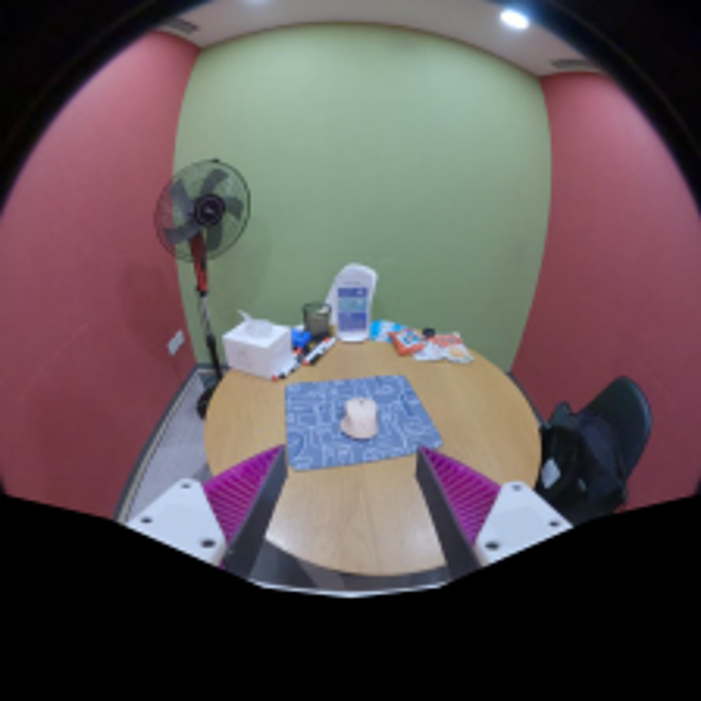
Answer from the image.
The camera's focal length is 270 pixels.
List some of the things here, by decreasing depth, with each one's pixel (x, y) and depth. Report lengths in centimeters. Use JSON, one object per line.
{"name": "snack packet", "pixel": [380, 330], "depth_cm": 92.2}
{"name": "black pedestal fan", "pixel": [204, 208], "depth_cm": 85.4}
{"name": "snack packet", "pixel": [449, 348], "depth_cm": 82.8}
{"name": "snack packet", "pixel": [405, 342], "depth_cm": 80.9}
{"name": "white electronic device", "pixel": [352, 289], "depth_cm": 77.9}
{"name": "white tissue box", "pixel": [255, 355], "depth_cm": 63.8}
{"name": "blue patterned placemat", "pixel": [311, 408], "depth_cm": 57.7}

